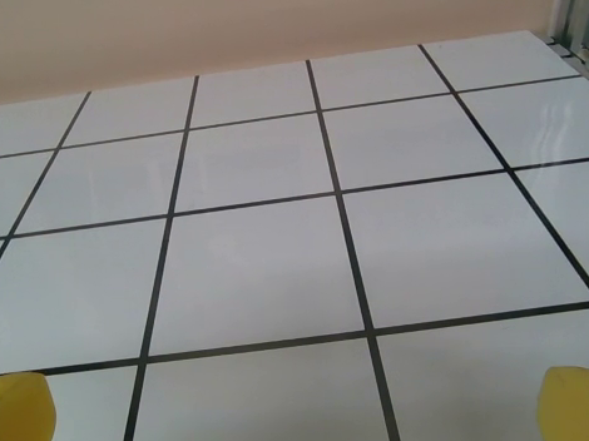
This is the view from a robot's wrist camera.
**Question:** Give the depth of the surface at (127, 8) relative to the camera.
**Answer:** Around 0.432 m.

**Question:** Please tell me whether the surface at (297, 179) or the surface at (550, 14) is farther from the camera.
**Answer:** The surface at (550, 14) is further away.

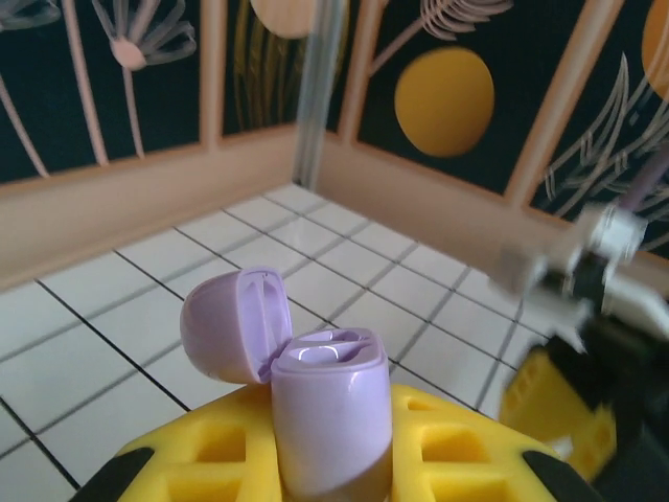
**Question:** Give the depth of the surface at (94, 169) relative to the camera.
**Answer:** Around 0.536 m.

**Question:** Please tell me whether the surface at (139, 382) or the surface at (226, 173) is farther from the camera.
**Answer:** The surface at (226, 173) is further away.

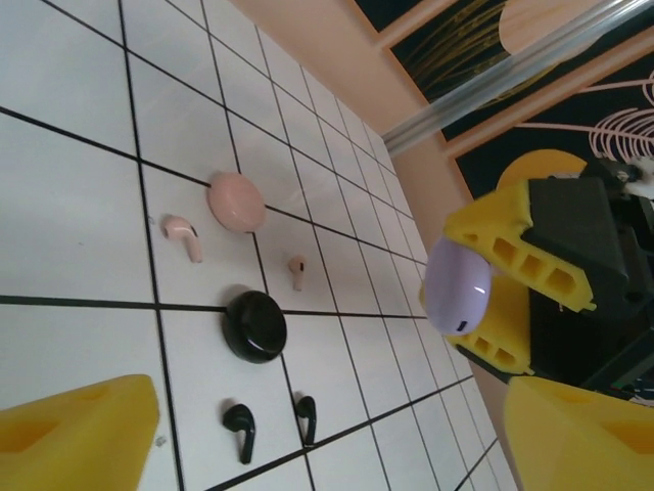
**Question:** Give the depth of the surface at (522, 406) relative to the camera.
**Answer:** Around 0.087 m.

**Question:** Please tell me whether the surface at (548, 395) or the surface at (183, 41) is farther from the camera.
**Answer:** The surface at (183, 41) is further away.

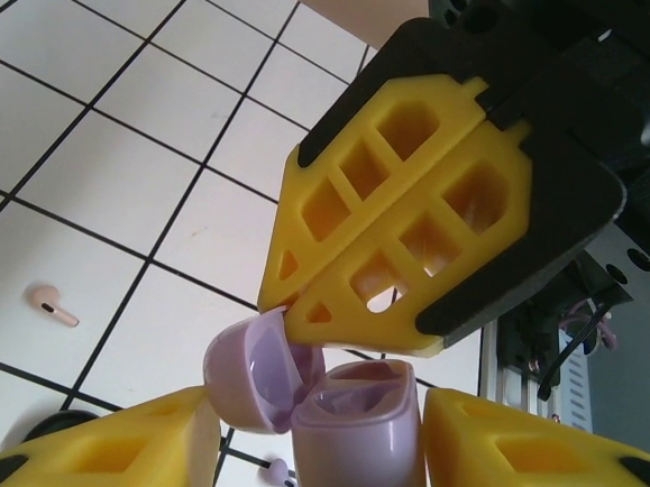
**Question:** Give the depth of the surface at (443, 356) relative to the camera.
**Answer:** Around 0.395 m.

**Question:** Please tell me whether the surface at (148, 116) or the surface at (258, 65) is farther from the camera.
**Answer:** The surface at (258, 65) is further away.

